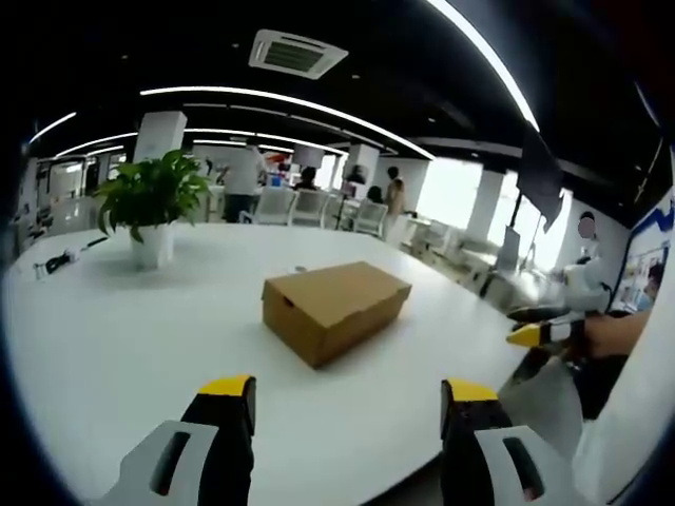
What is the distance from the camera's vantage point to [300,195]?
2.443m

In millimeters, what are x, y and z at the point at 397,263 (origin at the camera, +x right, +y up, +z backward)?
(222, 48, -1007)

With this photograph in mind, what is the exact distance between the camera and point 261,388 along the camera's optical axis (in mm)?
269

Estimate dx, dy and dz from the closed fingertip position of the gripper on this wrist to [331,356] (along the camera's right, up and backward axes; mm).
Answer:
(-26, -90, -233)

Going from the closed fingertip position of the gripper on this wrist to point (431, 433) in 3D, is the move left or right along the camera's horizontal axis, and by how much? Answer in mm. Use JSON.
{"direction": "right", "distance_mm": 123}

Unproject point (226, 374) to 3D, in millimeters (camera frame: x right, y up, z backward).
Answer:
(-181, -149, -268)

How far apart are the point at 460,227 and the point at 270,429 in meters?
5.080

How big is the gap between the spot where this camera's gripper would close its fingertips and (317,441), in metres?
0.183

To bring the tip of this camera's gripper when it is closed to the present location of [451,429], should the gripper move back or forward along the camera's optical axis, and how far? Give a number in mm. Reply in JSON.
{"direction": "back", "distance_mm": 63}

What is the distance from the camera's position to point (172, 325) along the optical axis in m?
0.309

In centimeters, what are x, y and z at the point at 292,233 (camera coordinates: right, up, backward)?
(-27.5, 19.7, -105.8)

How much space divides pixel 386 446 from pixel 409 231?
4868 millimetres

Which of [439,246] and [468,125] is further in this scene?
[439,246]

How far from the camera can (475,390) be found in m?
0.084

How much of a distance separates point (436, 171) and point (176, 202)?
5.612 m

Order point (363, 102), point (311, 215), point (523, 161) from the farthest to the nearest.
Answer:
point (363, 102) > point (311, 215) > point (523, 161)

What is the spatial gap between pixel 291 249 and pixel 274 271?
234 millimetres

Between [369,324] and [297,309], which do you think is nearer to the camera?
[297,309]

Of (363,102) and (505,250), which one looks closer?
(505,250)

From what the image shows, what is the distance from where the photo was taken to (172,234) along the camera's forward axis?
48.6 cm

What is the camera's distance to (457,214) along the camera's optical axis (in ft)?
14.657

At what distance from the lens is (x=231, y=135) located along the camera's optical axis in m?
4.550

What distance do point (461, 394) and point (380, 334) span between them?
1.277 ft

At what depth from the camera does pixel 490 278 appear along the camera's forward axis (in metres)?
1.051

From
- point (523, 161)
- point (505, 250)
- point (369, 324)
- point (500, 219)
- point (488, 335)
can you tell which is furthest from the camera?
point (500, 219)

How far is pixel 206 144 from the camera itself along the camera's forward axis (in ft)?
14.298

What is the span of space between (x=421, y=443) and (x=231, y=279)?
0.543 metres
